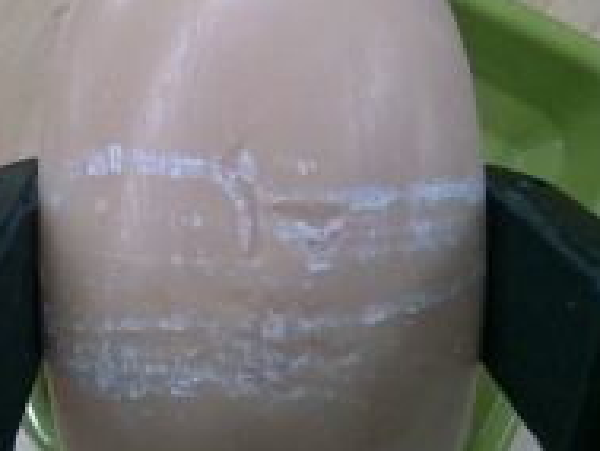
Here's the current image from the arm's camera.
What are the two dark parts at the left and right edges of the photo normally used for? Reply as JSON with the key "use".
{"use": "gripping and holding objects"}
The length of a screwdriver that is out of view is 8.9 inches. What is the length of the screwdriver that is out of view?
The screwdriver is 8.9 inches long.
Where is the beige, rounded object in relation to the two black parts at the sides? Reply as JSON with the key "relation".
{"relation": "between them"}
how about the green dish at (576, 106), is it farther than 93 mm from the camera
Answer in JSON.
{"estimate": true}
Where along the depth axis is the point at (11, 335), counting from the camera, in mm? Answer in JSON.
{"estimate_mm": 75}
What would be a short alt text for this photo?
Scuffed smooth object between dark gripper jaws
